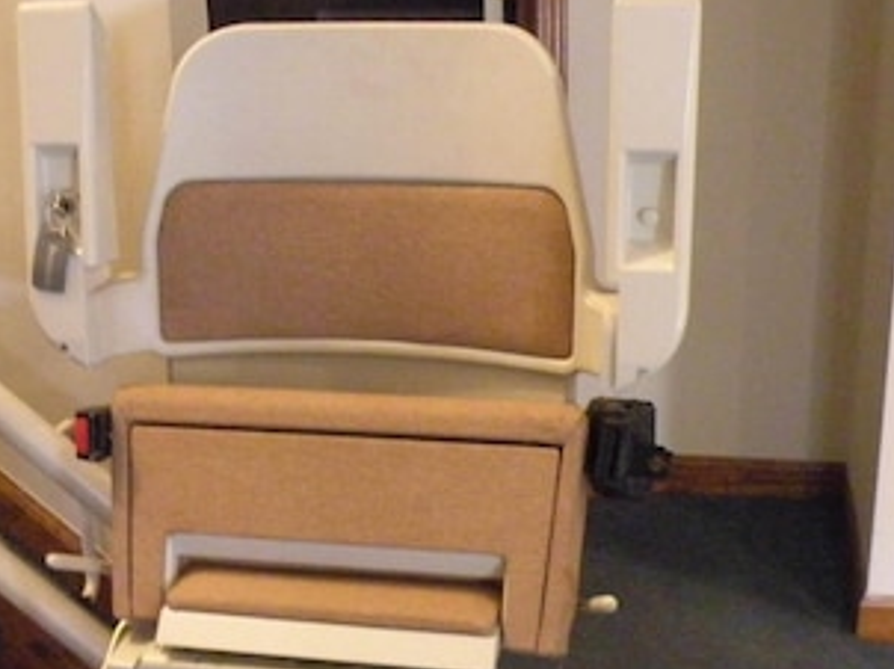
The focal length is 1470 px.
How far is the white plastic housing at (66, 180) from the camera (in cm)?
127.1
